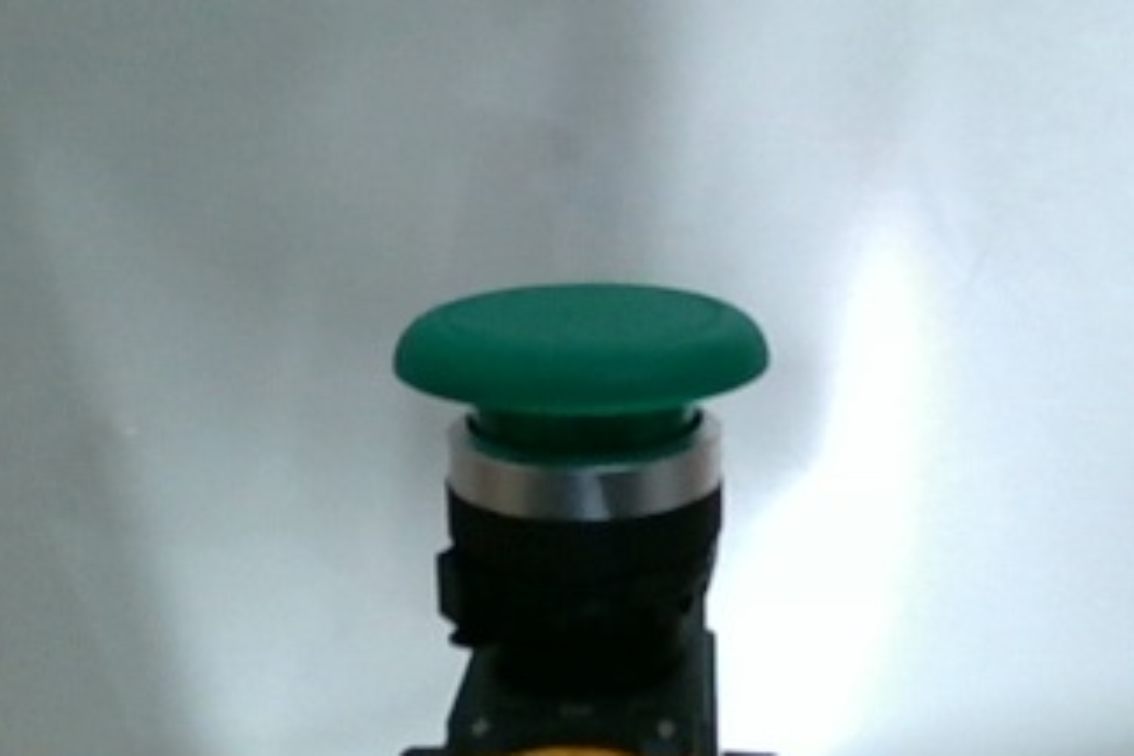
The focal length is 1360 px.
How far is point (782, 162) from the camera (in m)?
0.233
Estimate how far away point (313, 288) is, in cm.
23.2
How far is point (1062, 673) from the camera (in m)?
0.247
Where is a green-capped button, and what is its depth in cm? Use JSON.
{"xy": [582, 365], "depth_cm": 13.8}
